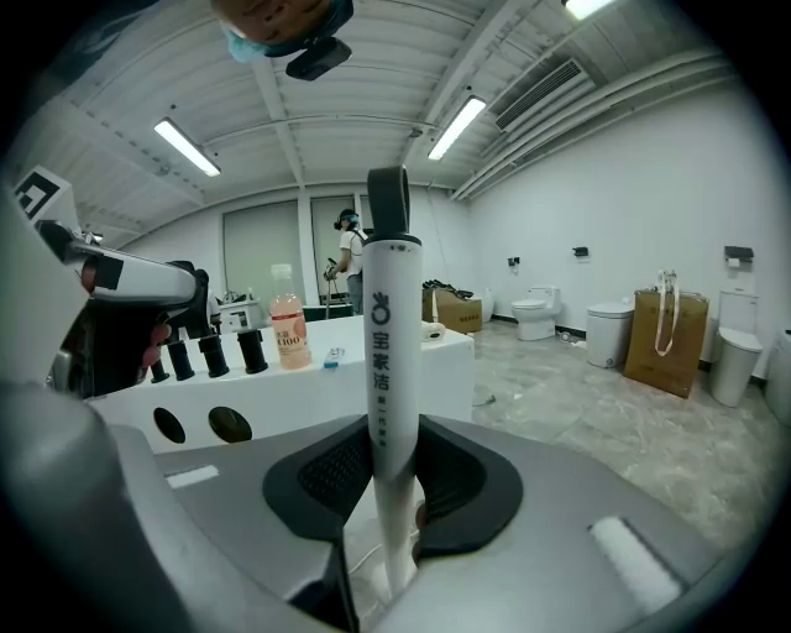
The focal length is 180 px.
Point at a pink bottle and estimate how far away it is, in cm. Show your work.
Position in the image: (287, 313)
Opposite edges: (272, 319), (303, 314)
Size in pixels = sqrt((303 - 272)^2 + (319 - 314)^2) = 31 px
Physical size ≈ 5.5 cm
Distance from the camera = focal length * physical size / size in pixels = 180 * 5.5 / 31 = 31.9 cm
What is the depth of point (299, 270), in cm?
290.1
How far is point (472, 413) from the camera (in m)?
0.88
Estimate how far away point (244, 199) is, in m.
2.36
